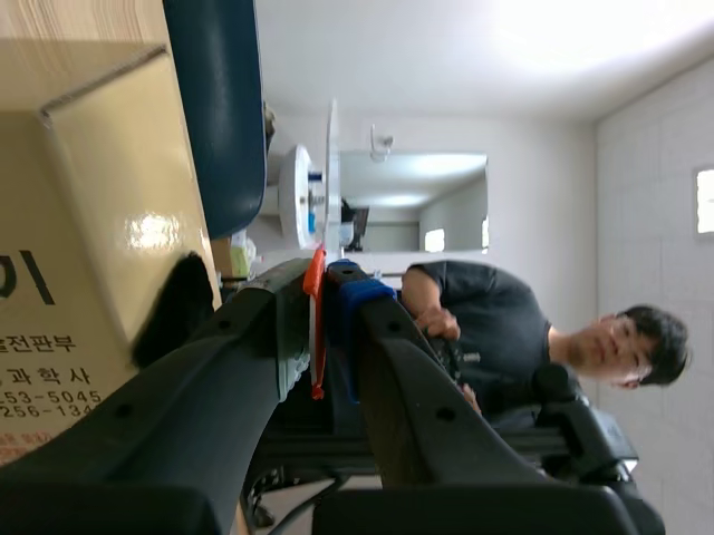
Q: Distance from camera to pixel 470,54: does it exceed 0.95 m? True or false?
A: True
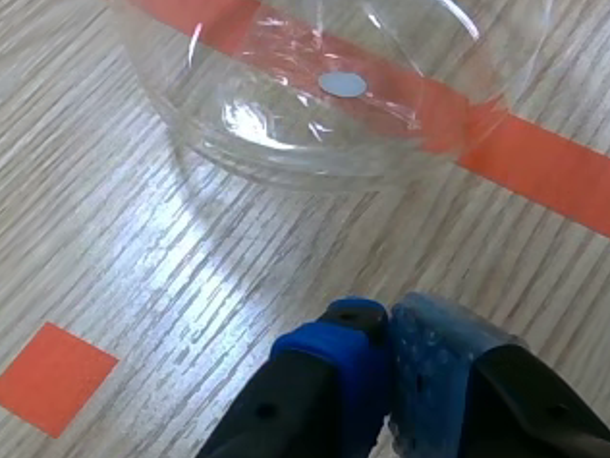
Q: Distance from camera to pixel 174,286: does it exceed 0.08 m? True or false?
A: True
